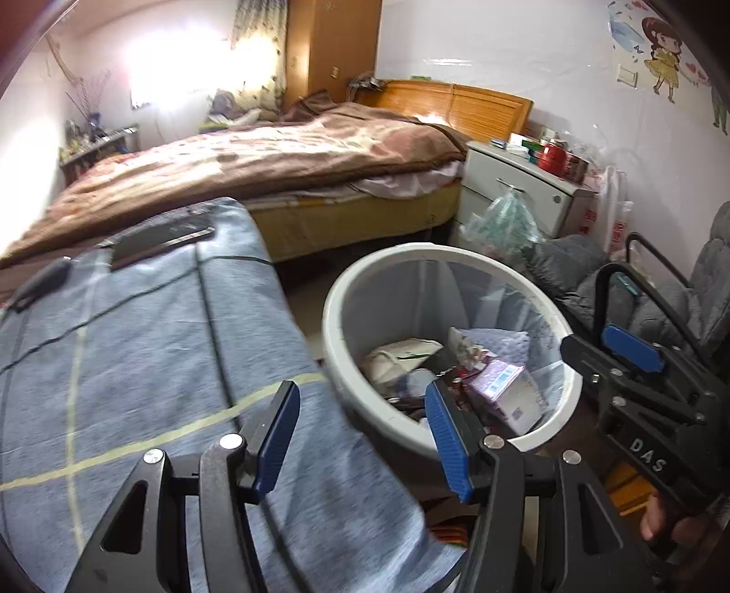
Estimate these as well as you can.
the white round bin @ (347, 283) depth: 248mm
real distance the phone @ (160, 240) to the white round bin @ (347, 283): 255mm
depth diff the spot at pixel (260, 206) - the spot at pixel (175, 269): 397mm
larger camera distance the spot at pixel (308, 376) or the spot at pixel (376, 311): the spot at pixel (376, 311)
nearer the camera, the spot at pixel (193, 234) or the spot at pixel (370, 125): the spot at pixel (193, 234)
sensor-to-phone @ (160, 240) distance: 282mm
